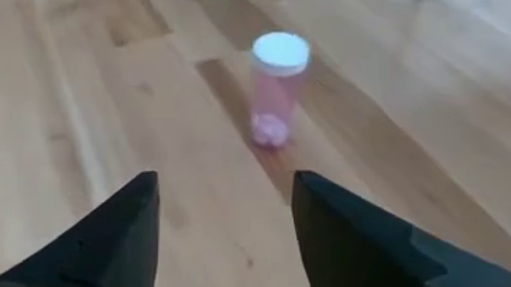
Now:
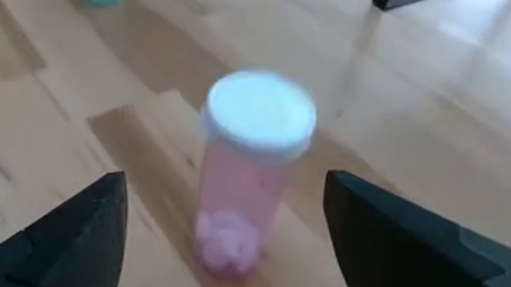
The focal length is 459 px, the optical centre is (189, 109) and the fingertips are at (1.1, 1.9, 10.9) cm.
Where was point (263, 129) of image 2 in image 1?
[281, 59]
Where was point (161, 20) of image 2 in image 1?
[248, 3]
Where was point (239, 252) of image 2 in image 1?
[273, 133]
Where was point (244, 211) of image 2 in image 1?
[277, 112]
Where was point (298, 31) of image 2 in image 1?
[348, 13]
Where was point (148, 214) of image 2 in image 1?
[226, 114]
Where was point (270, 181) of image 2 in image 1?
[286, 88]
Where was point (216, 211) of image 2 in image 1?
[262, 113]
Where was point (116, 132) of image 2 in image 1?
[211, 71]
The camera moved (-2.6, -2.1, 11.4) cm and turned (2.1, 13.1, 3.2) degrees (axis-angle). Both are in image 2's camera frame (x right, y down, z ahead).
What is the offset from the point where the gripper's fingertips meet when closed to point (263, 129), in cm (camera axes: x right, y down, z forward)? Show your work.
Match in image 1: (281, 59)
Lens distortion: small
Without the rotation = (281, 59) rotated by (-2.1, -13.1, -3.2) degrees = (172, 75)
Parallax in x = 172 − 263 = -91 px
Pixels from centre = 172 − 189 = -17 px
Depth = (focal length × move right − pixels from centre × move ahead) / parallax = (459 × (-2.6) − (-17) × 11.4) / (-91) = (-1193.4 − (-193.8)) / (-91) = -999.6 / (-91) = 11.0 cm
Right of the camera = (x − centre x) × depth / focal length = (263 − 189) × 11.0 / 459 = 1.8 cm
Down from the camera = (y − centre y) × depth / focal length = (129 − 109) × 11.0 / 459 = 0.5 cm
Offset = (right, down, depth) − fingertips = (1.8, 0.5, 11.0) − (1.1, 1.9, 10.9) = (0.7, -1.4, 0.1) cm
Between the fingers? maybe
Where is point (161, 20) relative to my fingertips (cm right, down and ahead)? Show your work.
Match in image 1: (248, 3)
Lens distortion: small
Without the rotation = (248, 3) rotated by (-2.1, -13.1, -3.2) degrees = (137, 21)
Parallax in x = 137 − 161 = -24 px
Pixels from centre = 137 − 189 = -52 px
Depth = (focal length × move right − pixels from centre × move ahead) / parallax = (459 × (-2.6) − (-52) × 11.4) / (-24) = (-1193.4 − (-592.8)) / (-24) = -600.6 / (-24) = 25.0 cm
Right of the camera = (x − centre x) × depth / focal length = (161 − 189) × 25.0 / 459 = -1.5 cm
Down from the camera = (y − centre y) × depth / focal length = (20 − 109) × 25.0 / 459 = -4.8 cm
Offset = (right, down, depth) − fingertips = (-1.5, -4.8, 25.0) − (1.1, 1.9, 10.9) = (-2.6, -6.7, 14.1) cm
Between the fingers? no
